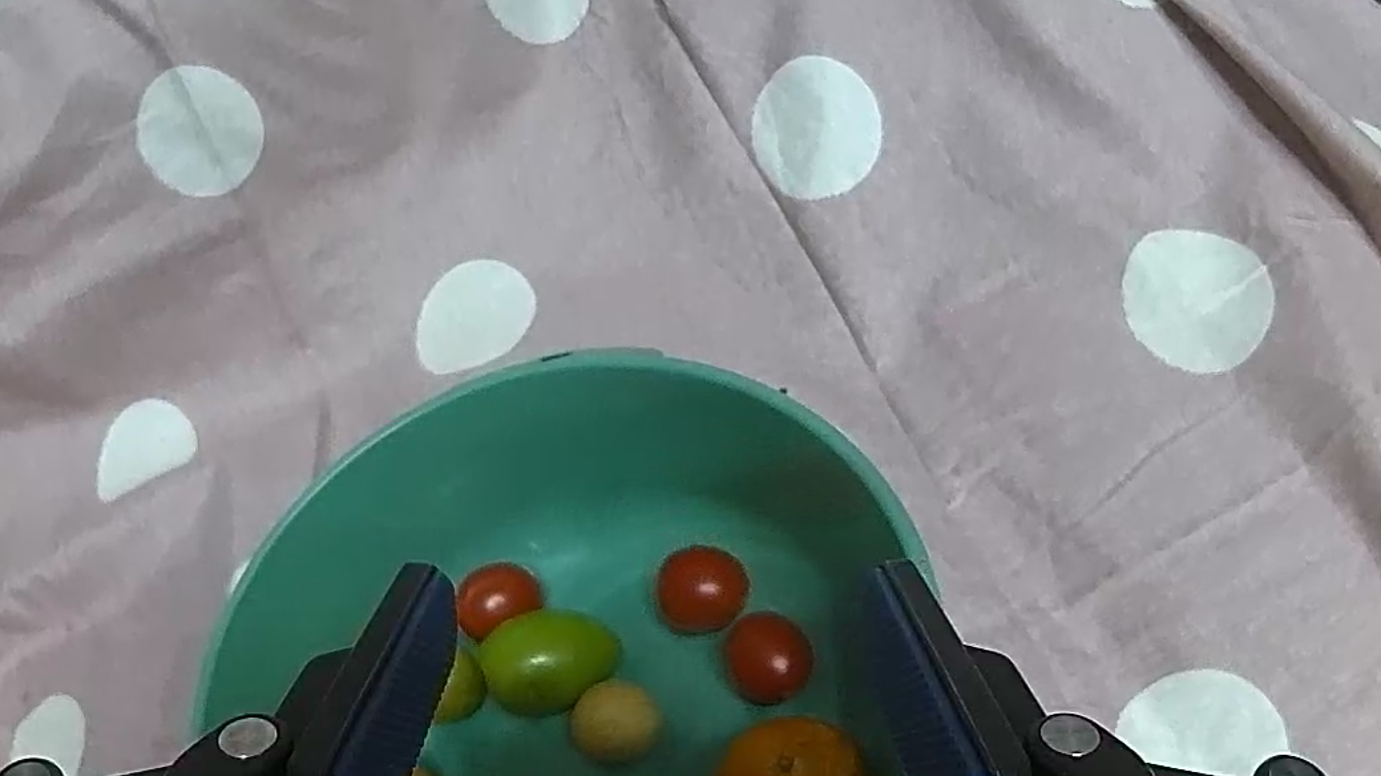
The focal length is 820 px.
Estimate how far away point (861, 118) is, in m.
0.362
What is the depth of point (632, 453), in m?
0.268
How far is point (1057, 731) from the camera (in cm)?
7.5
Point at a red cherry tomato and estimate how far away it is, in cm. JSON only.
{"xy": [768, 655], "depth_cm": 22.8}
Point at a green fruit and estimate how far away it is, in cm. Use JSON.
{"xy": [546, 661], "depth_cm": 23.7}
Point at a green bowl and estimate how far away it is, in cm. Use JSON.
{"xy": [576, 469], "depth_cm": 27.3}
